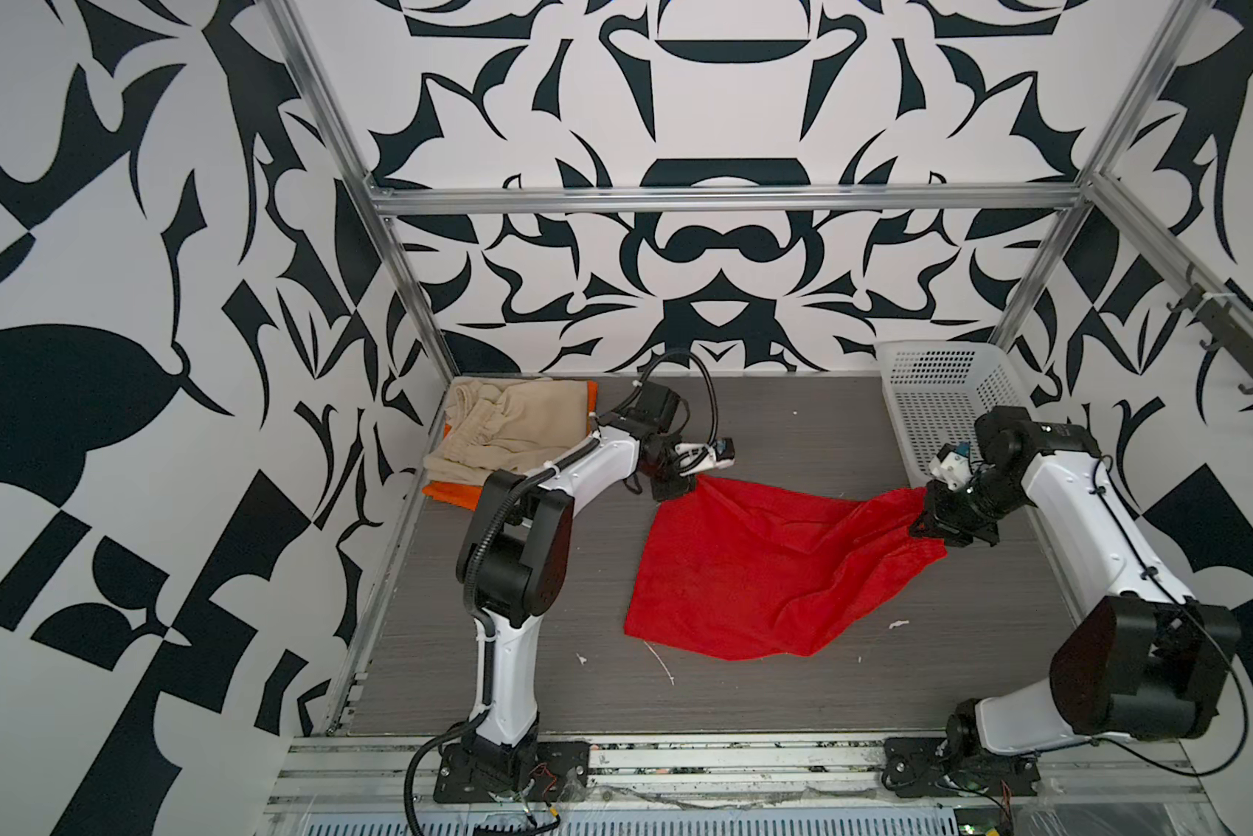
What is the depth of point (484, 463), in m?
1.029
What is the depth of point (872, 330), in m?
1.210
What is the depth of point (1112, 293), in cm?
90.9
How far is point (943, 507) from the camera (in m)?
0.736
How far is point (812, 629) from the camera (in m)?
0.820
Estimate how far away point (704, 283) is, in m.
1.120
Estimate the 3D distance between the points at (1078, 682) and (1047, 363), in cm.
78.0
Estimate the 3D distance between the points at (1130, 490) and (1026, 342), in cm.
39.6
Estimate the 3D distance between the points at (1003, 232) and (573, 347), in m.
0.879
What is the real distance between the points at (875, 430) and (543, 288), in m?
0.716
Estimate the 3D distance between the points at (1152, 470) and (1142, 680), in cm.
42.2
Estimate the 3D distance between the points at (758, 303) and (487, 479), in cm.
75.3
